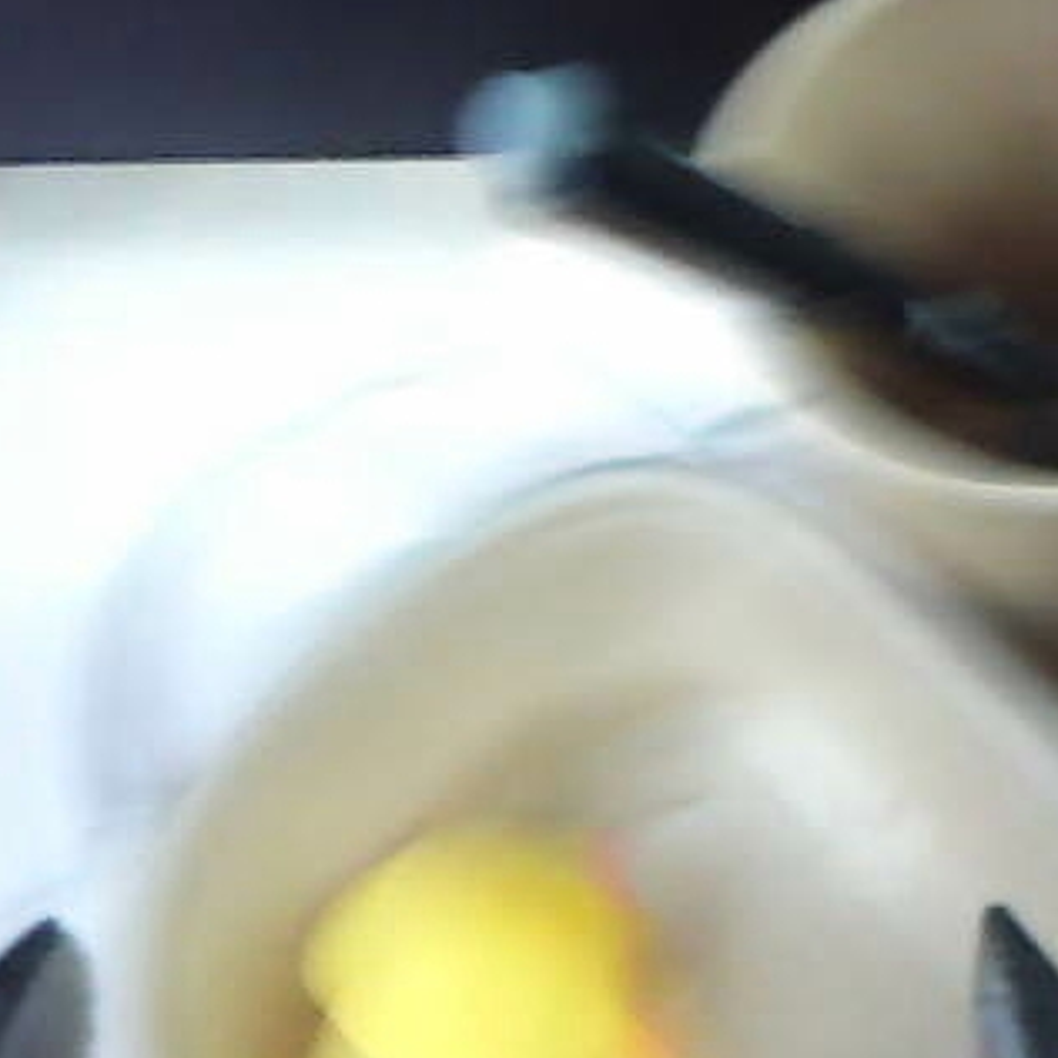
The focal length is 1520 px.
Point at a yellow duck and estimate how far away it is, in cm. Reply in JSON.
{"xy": [473, 972], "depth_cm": 17.9}
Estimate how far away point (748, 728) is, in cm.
22.6
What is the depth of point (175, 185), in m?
0.320
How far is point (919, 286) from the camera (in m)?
0.168
